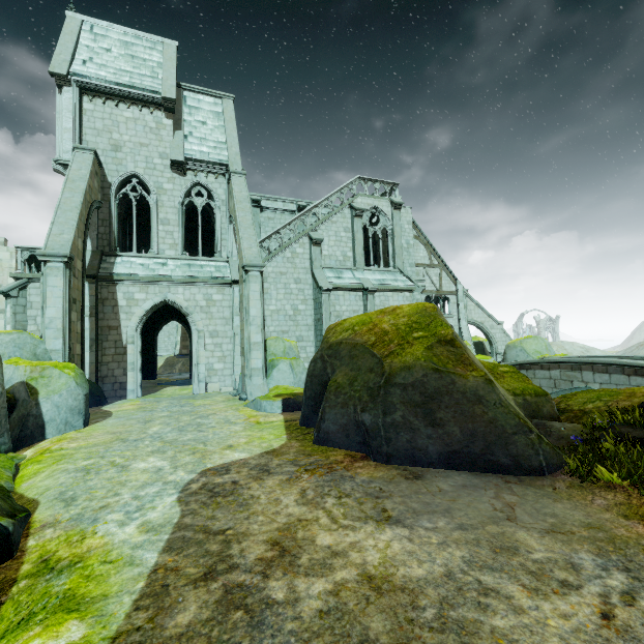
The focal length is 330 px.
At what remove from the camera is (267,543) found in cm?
384

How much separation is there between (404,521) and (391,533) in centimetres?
33

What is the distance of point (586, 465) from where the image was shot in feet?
17.5

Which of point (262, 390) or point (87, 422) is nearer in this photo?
point (87, 422)

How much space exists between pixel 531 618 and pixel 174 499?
4.58m

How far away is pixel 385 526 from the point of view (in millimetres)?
4088

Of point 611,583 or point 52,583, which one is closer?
point 611,583

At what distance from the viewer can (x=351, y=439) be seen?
23.0 feet

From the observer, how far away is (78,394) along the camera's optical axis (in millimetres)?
9803

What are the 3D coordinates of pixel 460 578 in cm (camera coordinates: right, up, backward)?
(131, -243, -317)

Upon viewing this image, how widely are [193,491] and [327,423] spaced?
3.10 meters

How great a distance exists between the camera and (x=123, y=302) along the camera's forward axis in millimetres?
15941

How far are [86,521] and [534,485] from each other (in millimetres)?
6473

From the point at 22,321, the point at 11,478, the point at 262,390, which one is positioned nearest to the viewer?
the point at 11,478

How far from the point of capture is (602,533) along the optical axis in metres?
3.74

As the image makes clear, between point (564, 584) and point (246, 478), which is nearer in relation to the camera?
point (564, 584)

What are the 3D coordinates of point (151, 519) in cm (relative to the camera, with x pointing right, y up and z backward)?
(-230, -266, -448)

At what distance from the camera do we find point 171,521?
441cm

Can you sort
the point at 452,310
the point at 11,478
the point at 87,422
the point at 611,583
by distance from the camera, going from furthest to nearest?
the point at 452,310
the point at 87,422
the point at 11,478
the point at 611,583

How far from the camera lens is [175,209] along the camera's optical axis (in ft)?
58.5

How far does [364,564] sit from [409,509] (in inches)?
50.8

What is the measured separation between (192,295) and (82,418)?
8.43 meters

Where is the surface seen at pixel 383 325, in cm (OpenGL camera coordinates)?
(164, -9, -882)
